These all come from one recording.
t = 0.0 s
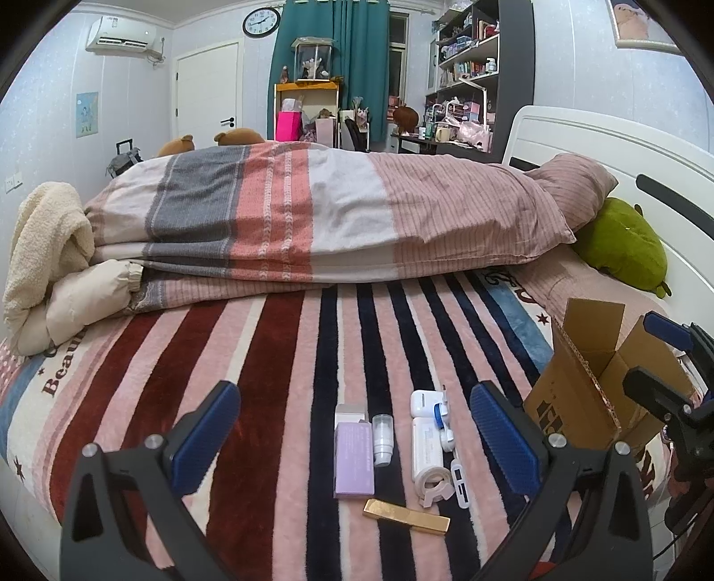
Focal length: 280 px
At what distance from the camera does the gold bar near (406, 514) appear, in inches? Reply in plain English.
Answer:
Measured from the camera, the gold bar near (406, 514) is 8.1 in away.
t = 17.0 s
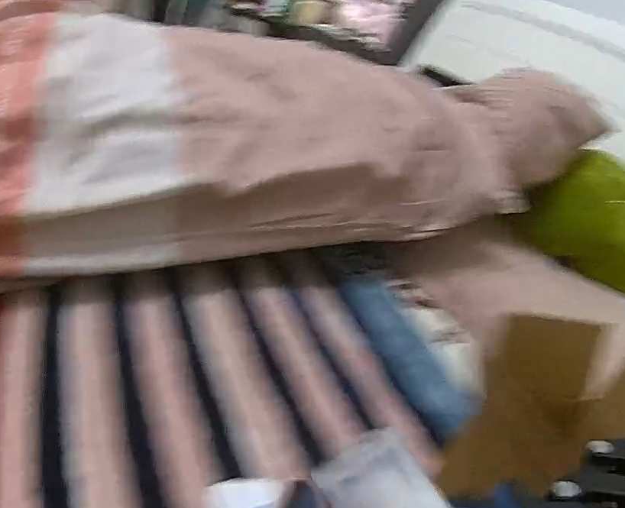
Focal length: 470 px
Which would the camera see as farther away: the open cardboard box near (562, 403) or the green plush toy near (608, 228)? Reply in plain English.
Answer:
Comparing the open cardboard box near (562, 403) with the green plush toy near (608, 228), the object at greater depth is the green plush toy.
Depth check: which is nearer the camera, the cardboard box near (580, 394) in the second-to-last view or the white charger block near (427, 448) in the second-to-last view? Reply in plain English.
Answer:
Comparing how far the cardboard box near (580, 394) in the second-to-last view and the white charger block near (427, 448) in the second-to-last view are from the camera, the nearer is the cardboard box.
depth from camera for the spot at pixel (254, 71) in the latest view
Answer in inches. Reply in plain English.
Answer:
Looking through the camera, the spot at pixel (254, 71) in the latest view is about 22.7 in away.
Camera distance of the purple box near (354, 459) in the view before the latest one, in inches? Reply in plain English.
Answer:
Relative to the camera, the purple box near (354, 459) in the view before the latest one sits at a depth of 9.8 in.
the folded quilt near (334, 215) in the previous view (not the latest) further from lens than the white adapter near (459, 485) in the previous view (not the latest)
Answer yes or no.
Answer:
Yes
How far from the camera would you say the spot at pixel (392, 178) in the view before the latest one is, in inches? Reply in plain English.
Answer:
Looking through the camera, the spot at pixel (392, 178) in the view before the latest one is about 22.0 in away.
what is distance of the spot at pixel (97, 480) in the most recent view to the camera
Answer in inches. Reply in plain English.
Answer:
From the lens, the spot at pixel (97, 480) in the most recent view is about 10.7 in away.
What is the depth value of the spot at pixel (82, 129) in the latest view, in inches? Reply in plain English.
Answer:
The distance between the lens and the spot at pixel (82, 129) in the latest view is 16.8 in.
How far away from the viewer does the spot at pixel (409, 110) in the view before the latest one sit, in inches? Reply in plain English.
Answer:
The spot at pixel (409, 110) in the view before the latest one lies at roughly 73.8 in from the camera.
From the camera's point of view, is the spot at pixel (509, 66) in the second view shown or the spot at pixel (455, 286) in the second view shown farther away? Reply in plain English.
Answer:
Between the spot at pixel (455, 286) in the second view shown and the spot at pixel (509, 66) in the second view shown, the object deeper in the scene is the spot at pixel (509, 66) in the second view shown.
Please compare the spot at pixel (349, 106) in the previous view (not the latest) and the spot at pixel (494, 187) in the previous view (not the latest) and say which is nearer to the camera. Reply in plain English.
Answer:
Between the spot at pixel (494, 187) in the previous view (not the latest) and the spot at pixel (349, 106) in the previous view (not the latest), the nearer to the camera turns out to be the spot at pixel (494, 187) in the previous view (not the latest).
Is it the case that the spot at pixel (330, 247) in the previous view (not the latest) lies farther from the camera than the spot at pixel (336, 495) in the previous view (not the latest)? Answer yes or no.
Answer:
Yes
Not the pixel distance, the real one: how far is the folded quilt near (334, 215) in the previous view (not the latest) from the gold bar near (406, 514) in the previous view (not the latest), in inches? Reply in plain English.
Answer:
Measured point to point, the folded quilt near (334, 215) in the previous view (not the latest) and the gold bar near (406, 514) in the previous view (not the latest) are 19.4 in apart.
